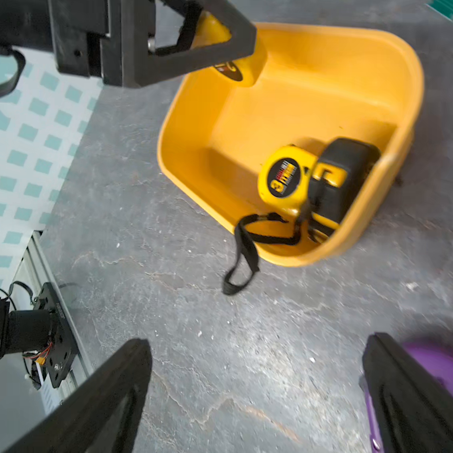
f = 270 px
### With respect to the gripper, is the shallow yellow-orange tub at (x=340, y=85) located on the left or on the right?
right

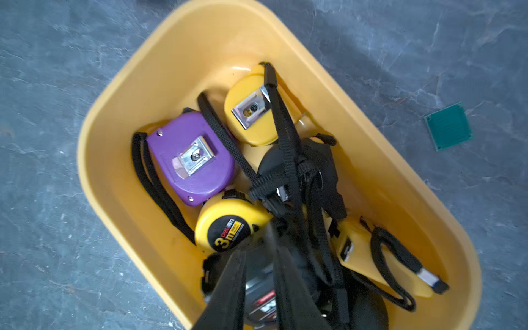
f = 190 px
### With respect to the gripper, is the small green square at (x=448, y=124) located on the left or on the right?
right

